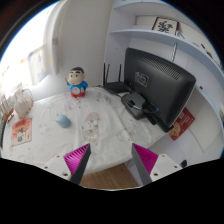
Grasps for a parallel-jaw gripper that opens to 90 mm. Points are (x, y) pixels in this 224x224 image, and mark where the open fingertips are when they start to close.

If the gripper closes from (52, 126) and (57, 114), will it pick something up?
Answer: No

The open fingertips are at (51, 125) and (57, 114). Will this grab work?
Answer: No

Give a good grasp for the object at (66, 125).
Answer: [[56, 125], [69, 117]]

